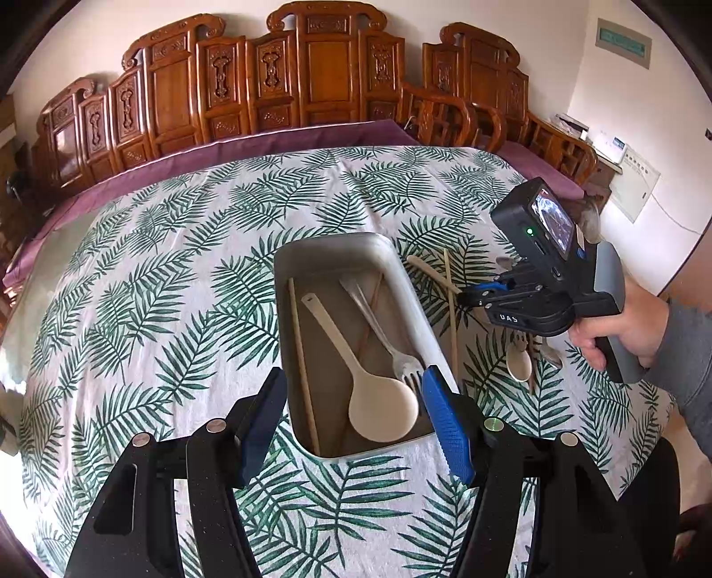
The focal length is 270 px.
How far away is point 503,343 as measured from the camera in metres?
0.274

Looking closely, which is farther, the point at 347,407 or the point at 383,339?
the point at 383,339

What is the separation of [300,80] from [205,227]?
0.961m

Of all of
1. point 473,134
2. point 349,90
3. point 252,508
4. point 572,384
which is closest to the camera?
point 252,508

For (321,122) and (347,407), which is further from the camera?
(321,122)

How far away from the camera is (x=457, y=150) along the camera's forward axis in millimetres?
623

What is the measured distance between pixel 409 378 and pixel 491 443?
0.160 m

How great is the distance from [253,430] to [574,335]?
24.9cm

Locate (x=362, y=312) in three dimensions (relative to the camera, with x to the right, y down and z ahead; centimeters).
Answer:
(0.7, 1.0, 28.4)

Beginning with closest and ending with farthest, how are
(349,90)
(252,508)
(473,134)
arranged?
1. (252,508)
2. (473,134)
3. (349,90)

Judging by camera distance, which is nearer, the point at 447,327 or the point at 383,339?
the point at 383,339

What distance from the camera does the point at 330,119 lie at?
101.1 centimetres

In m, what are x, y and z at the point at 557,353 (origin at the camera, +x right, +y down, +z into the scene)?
(0.249, 0.063, 0.266)

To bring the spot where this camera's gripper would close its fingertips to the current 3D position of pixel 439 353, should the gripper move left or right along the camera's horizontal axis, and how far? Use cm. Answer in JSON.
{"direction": "right", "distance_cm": 6.5}

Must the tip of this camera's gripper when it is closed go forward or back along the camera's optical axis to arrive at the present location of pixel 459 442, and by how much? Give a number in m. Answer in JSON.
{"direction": "back", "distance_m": 0.053}

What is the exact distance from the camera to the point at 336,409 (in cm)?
22.4

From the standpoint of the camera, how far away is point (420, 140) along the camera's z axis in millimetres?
934

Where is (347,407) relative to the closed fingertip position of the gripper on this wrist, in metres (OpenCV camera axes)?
(-0.007, 0.056, 0.095)

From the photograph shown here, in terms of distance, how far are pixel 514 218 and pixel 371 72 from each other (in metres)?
1.213

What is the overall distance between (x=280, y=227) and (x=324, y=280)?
0.125 m

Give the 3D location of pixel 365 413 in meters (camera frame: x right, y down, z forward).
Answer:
(0.008, 0.088, 0.205)

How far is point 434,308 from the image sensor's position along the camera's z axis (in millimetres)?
298

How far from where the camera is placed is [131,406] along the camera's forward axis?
19.9cm

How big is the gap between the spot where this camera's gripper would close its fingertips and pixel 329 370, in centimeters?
12.1

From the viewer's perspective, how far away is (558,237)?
0.508 ft

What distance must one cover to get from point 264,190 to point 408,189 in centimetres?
25.6

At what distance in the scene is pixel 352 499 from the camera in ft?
0.583
